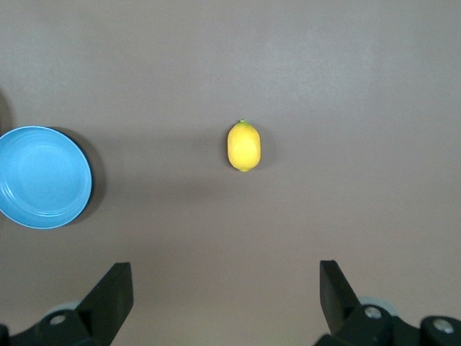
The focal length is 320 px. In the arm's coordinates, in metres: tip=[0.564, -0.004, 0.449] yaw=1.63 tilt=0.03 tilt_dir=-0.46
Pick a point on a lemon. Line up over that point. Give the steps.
Lemon: at (242, 137)
Going straight down, the gripper lands at: (242, 151)
Offset right in the picture ≈ 0.000 m
Offset up in the picture ≈ 0.024 m
Picture right, in the arm's axes = (cos(yaw), sin(yaw)) = (cos(1.63), sin(1.63)) = (-0.059, 0.998)
Picture up, in the arm's axes = (-sin(yaw), cos(yaw)) = (-0.998, -0.059)
Move = offset right × picture right + offset up × picture up = 0.000 × (-0.059, 0.998) + 0.024 × (-0.998, -0.059) = (-0.024, -0.001) m
Goal = tip + move = (0.564, -0.004) + (-0.024, -0.001) = (0.540, -0.005) m
Distance to move = √((-0.024)² + (-0.001)²) = 0.024 m
Lined up before moving (within 0.02 m)? 0.024 ≥ 0.02, so no
